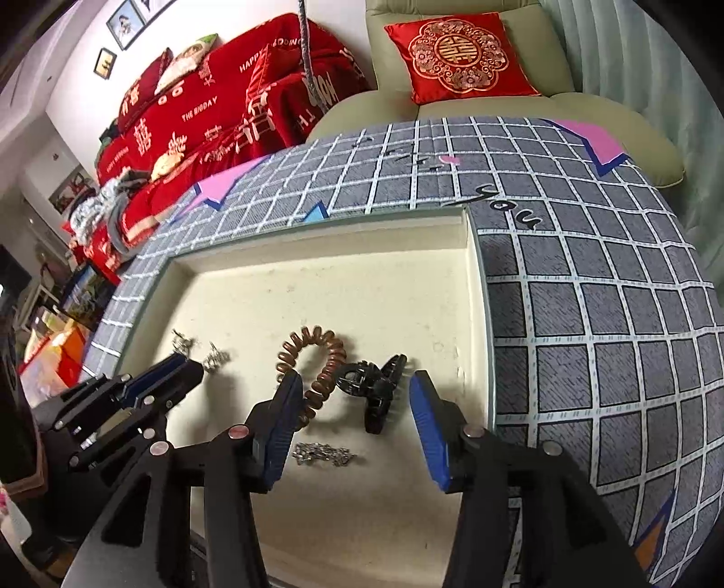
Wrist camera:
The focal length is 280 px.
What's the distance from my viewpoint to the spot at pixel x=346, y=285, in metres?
0.190
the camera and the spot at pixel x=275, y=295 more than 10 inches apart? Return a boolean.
false
